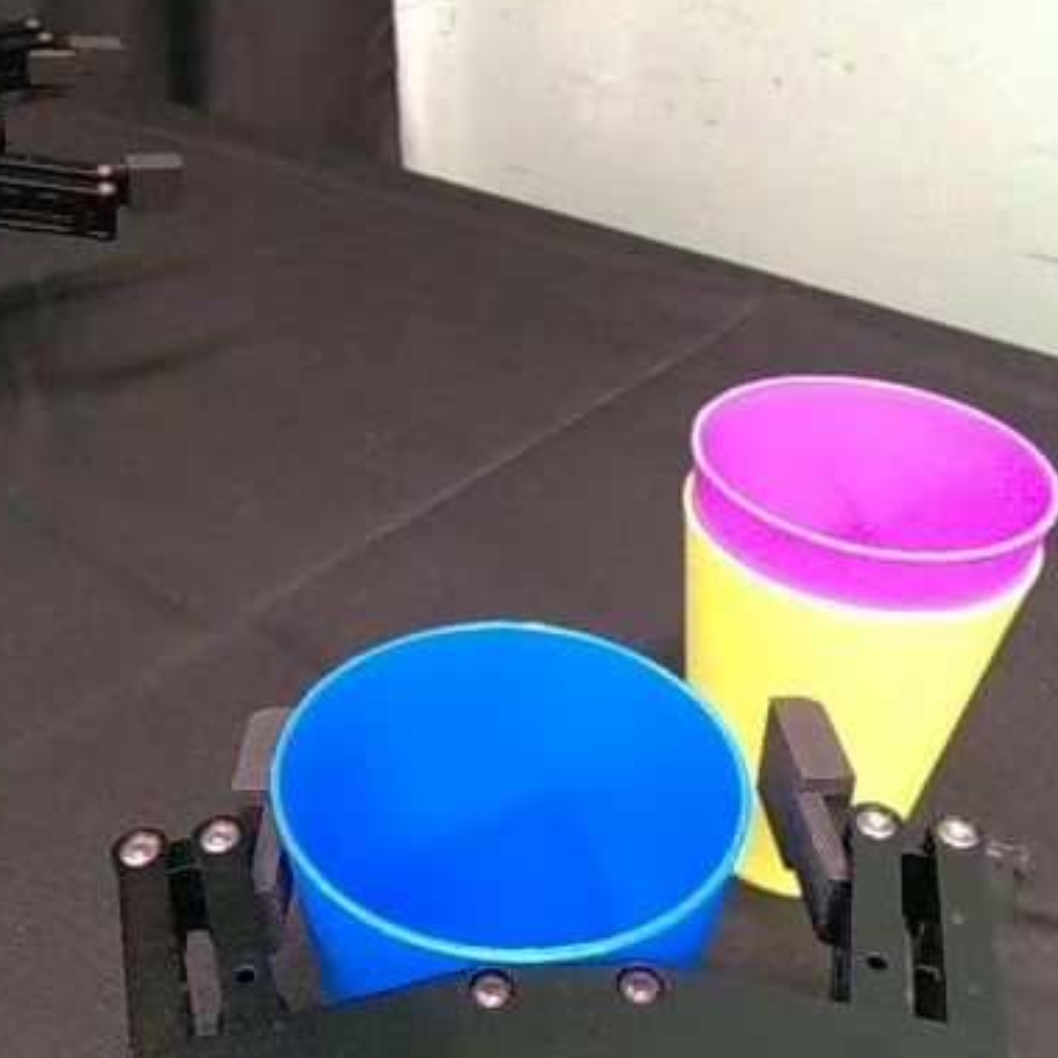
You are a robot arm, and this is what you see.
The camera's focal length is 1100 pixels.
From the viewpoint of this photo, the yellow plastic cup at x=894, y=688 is 184 millimetres away.
